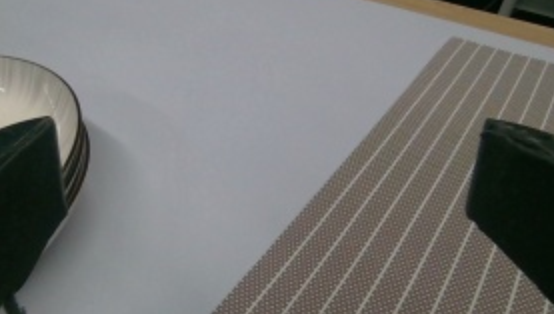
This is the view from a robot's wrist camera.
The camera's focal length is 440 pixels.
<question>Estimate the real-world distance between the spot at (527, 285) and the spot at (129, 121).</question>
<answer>24 cm.</answer>
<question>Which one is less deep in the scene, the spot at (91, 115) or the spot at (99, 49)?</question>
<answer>The spot at (91, 115).</answer>
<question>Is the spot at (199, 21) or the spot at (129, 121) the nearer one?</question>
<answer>The spot at (129, 121).</answer>
